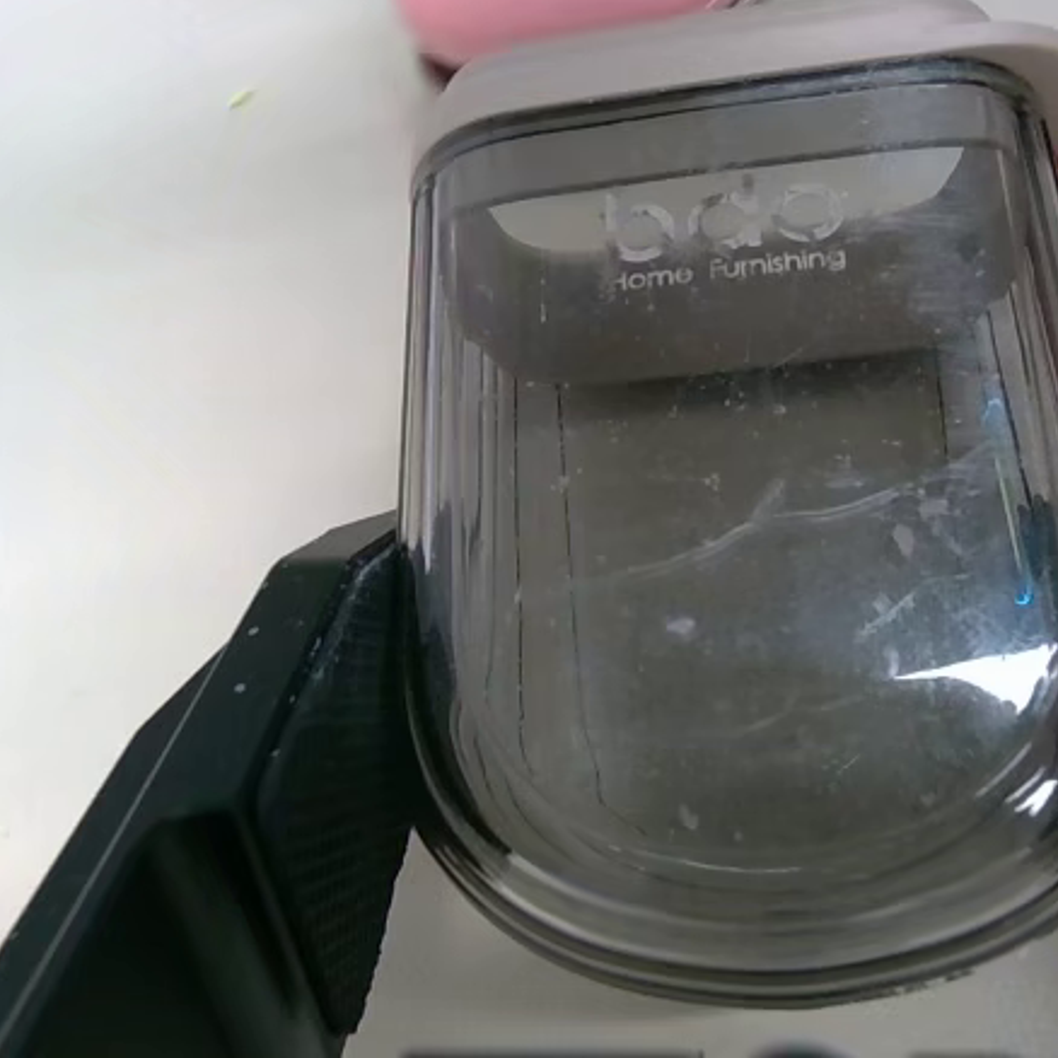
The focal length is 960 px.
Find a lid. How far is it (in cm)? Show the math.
Location: (771, 515)
Edge pixels: (774, 76), (774, 1001)
Apparent size = 1001 − 76 = 925 px
Physical size ≈ 8.0 cm
Depth = focal length × physical size ÷ apparent size = 960 × 8.0 ÷ 925 = 8.3 cm
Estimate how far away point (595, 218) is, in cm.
9.1
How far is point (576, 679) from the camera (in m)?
0.08
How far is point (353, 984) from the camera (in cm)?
7.3
